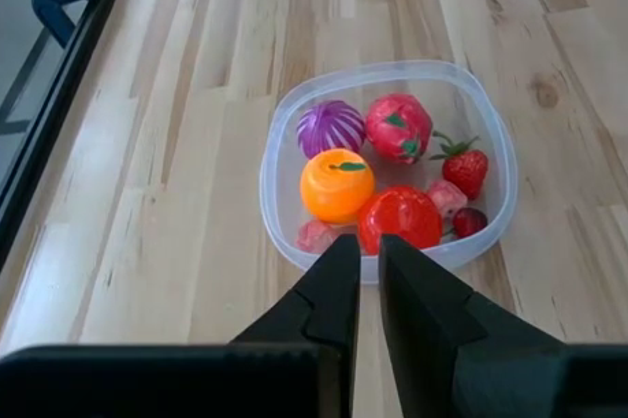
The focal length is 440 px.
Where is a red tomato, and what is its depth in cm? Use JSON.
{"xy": [397, 212], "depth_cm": 27.9}
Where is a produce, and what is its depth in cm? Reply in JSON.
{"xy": [397, 119], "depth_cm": 30.3}
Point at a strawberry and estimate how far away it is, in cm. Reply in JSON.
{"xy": [471, 219], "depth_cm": 29.2}
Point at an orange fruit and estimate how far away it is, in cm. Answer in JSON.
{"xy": [337, 183], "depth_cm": 29.0}
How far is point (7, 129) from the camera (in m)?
1.909
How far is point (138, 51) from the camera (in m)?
0.516
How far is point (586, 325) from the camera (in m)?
0.267
